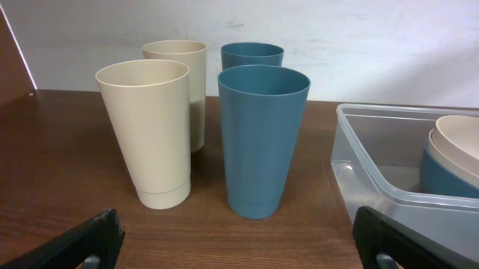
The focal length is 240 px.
Q: Suppose a sheet of paper hides the photo's left half. Would most of the container @ [382, 131] be hidden?
A: no
Q: If the blue bowl @ [441, 183] were pushed directly toward the centre of the photo, which way would it move in the image, right or left?
A: left
